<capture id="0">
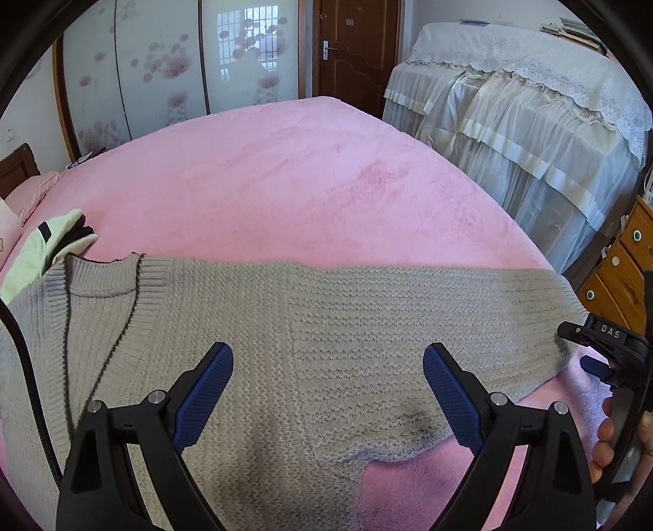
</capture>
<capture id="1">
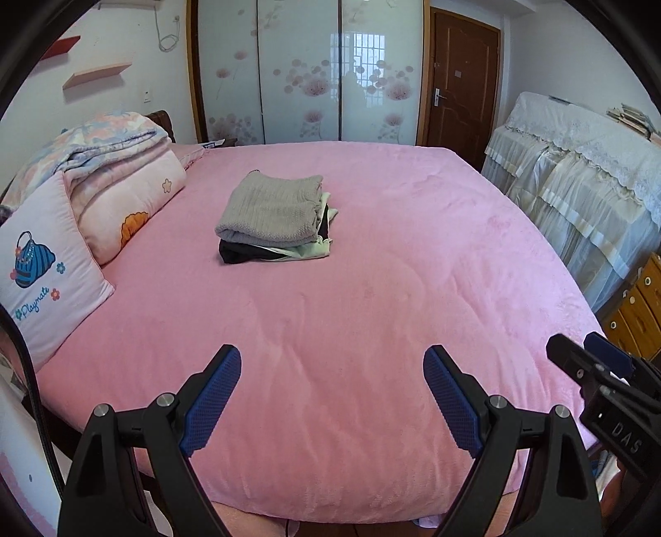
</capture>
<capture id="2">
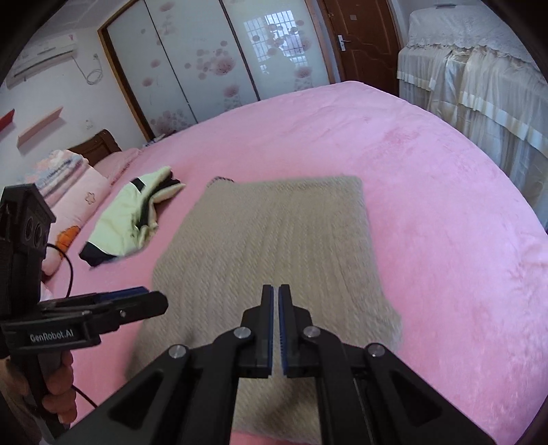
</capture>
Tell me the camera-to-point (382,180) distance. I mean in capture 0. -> Depth: 39.3 centimetres.
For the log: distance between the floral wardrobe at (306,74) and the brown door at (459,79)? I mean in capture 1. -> I get 180.5 centimetres.
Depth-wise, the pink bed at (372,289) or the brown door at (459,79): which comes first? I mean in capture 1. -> The pink bed, it seems.
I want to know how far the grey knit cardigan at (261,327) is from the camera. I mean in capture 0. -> 20.7 centimetres or so.
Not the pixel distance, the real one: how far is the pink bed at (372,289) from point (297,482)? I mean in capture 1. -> They're about 41.3 centimetres apart.
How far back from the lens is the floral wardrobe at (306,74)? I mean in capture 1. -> It's about 170.9 centimetres away.
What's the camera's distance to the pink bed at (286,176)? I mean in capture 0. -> Somewhere near 40.8 centimetres.
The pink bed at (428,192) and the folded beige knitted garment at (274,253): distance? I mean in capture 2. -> About 24.9 centimetres, straight-line.
